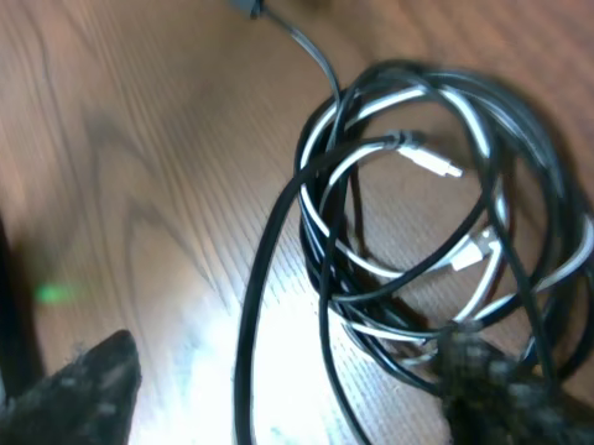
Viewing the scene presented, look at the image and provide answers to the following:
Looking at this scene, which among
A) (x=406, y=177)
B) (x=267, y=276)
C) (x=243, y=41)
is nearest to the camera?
(x=406, y=177)

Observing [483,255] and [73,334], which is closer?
[483,255]

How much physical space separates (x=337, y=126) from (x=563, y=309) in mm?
134

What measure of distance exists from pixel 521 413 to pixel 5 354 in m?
0.395

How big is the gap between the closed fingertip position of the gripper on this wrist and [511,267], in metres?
0.127

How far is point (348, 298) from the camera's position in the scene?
0.206m

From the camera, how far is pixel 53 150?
367mm

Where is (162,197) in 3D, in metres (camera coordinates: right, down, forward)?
(-0.101, -0.019, 0.296)

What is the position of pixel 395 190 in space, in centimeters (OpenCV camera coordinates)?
(5.3, -1.7, 21.9)

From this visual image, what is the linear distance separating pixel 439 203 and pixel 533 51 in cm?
8.5

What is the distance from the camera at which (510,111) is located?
188 mm

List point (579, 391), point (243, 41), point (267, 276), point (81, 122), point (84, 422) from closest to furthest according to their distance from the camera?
point (84, 422), point (579, 391), point (267, 276), point (243, 41), point (81, 122)

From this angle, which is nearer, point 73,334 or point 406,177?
point 406,177

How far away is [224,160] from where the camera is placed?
0.274 m

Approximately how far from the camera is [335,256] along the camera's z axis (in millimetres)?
220

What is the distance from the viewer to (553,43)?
0.195 metres

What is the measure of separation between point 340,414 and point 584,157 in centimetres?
17.3

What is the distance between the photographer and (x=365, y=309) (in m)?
0.210

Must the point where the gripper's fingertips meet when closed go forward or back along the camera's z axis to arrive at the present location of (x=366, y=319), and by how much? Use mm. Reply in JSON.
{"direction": "forward", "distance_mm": 110}

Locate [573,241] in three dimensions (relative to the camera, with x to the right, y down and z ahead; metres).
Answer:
(0.116, 0.008, 0.174)

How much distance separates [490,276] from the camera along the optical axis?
0.192 meters

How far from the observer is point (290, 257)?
0.243 metres

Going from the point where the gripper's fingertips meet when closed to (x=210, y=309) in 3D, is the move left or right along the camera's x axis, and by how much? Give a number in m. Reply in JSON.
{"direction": "left", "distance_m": 0.052}

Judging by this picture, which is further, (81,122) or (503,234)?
(81,122)

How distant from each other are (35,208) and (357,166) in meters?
0.317

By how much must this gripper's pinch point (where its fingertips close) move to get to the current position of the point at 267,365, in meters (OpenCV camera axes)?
(-0.012, 0.051, 0.146)

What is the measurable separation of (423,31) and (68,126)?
1.031 ft
